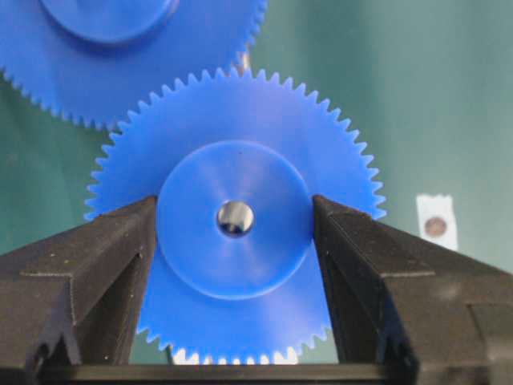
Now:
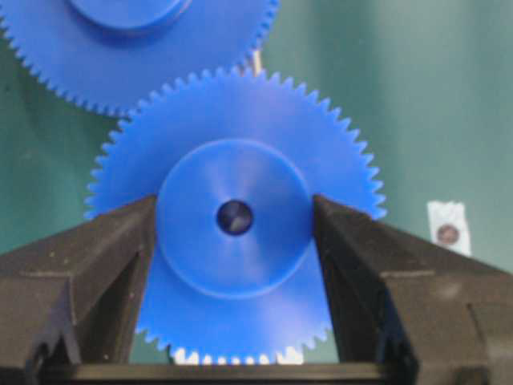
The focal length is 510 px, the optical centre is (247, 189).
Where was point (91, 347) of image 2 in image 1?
on the gripper
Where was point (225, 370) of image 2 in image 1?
on the gripper
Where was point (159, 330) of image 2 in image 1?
moved
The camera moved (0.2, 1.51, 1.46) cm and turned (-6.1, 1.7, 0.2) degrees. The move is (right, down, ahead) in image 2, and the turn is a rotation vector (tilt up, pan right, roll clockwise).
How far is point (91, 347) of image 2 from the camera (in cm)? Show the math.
Same point in image 1: it moves with the camera, so can't triangulate
Estimated depth ≈ 11.5 cm
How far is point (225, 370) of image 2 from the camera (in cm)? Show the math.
Same point in image 1: it moves with the camera, so can't triangulate
Estimated depth ≈ 7.1 cm
